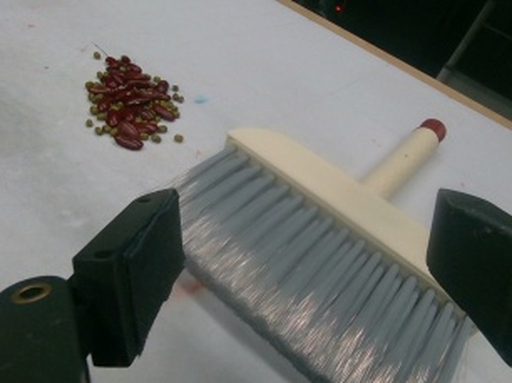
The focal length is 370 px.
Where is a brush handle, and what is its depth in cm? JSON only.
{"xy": [414, 151], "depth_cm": 25.2}
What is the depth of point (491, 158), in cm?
32.9
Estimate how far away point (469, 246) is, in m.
0.08
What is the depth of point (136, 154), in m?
0.20
